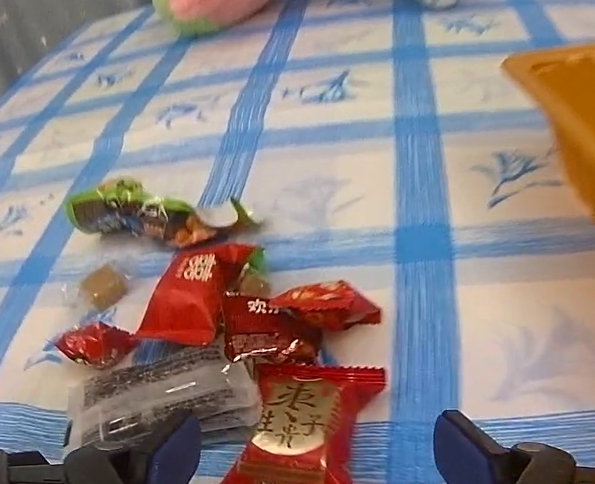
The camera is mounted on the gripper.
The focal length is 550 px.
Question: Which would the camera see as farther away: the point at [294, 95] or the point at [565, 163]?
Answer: point at [294, 95]

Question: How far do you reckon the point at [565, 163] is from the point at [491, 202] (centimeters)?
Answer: 4.6

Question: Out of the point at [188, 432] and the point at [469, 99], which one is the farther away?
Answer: point at [469, 99]

